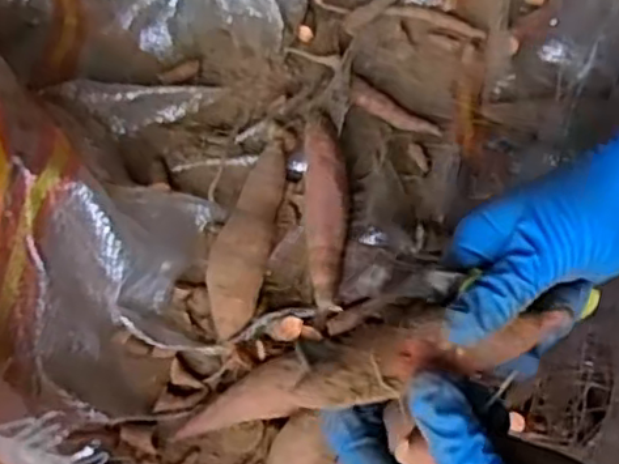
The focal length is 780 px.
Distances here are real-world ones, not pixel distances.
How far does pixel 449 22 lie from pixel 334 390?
0.978ft

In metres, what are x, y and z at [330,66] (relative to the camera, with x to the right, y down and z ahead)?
(0.014, -0.106, 0.507)

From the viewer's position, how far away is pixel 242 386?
0.434 meters

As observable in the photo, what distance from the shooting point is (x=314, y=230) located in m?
0.455

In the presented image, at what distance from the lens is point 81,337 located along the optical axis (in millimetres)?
461

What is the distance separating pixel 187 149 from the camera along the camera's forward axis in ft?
1.635

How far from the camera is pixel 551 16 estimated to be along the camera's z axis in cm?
48.7

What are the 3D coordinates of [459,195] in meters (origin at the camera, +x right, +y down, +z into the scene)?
(0.092, -0.022, 0.473)

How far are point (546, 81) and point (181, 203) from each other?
0.235m

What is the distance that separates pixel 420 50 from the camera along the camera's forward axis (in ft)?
1.690

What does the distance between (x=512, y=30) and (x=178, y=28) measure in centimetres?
21.6

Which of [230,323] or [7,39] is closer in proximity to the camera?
[230,323]

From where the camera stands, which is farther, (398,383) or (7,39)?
(7,39)

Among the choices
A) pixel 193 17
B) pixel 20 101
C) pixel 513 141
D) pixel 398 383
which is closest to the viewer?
pixel 398 383

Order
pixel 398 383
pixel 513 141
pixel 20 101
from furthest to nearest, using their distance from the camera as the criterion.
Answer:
pixel 513 141
pixel 20 101
pixel 398 383

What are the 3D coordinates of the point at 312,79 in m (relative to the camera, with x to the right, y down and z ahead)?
(0.003, -0.098, 0.509)

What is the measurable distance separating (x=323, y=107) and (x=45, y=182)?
0.169 metres

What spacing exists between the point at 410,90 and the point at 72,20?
22.1 centimetres

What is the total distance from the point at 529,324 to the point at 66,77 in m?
0.341

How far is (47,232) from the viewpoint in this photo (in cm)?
43.1

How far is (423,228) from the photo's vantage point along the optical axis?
467 mm

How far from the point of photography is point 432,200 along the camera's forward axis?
0.482m

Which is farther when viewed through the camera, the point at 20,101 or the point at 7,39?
the point at 7,39
